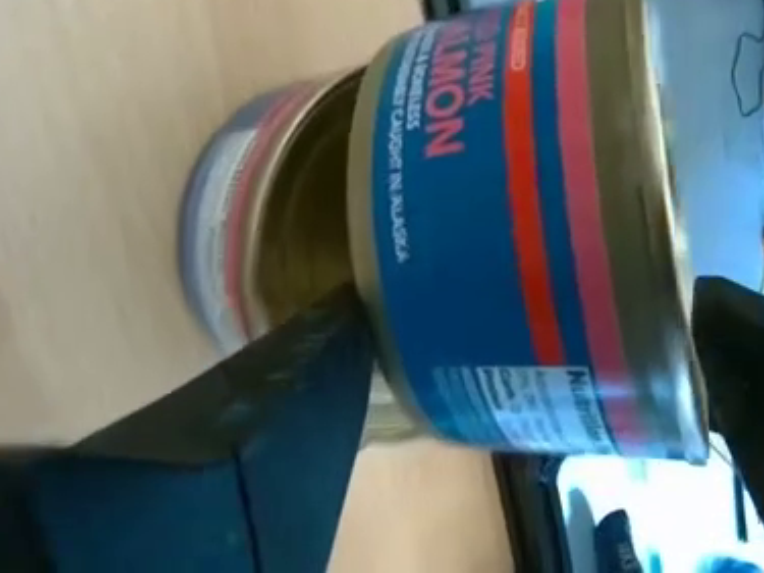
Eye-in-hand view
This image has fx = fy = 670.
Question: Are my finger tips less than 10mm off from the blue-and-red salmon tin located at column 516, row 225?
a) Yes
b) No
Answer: b) No

